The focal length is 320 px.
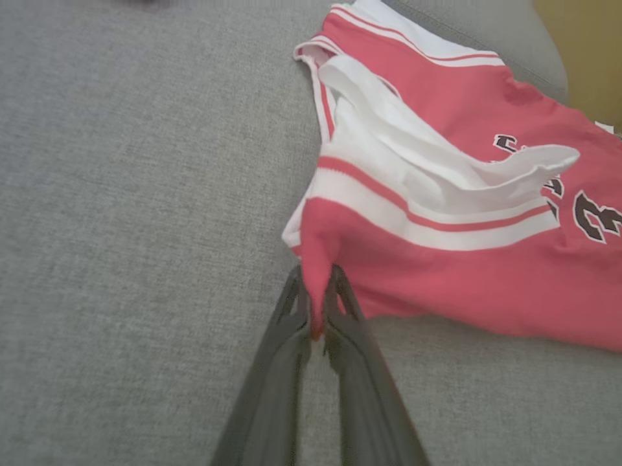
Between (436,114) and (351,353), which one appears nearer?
(351,353)

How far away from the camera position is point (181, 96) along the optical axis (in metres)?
0.15

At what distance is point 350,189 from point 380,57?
0.17m

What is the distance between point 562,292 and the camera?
0.548ft

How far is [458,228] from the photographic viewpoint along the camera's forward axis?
0.480ft

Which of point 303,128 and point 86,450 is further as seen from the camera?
point 303,128

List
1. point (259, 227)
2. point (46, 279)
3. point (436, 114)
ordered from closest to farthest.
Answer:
point (46, 279)
point (259, 227)
point (436, 114)

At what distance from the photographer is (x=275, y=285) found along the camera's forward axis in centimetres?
12.6

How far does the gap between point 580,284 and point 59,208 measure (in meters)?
0.26

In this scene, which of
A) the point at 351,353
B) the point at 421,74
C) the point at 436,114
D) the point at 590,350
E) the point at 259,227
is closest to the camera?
the point at 351,353

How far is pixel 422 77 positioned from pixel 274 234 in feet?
0.58

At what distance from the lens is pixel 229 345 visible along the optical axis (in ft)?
0.37

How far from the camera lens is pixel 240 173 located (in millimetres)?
144

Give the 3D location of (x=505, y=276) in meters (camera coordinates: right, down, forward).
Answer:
(0.096, 0.021, 0.152)

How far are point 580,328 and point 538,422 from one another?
57mm

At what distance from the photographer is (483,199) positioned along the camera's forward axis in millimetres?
148

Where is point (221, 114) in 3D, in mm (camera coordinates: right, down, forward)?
(-43, -57, 156)

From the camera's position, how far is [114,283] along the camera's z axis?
0.357 feet

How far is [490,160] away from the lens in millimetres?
208

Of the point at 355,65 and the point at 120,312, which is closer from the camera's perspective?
the point at 120,312

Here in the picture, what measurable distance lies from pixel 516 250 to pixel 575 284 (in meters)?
0.05

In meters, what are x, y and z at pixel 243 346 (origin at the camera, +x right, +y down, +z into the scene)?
(-0.025, 0.041, 0.113)

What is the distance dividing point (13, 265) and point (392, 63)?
9.37 inches
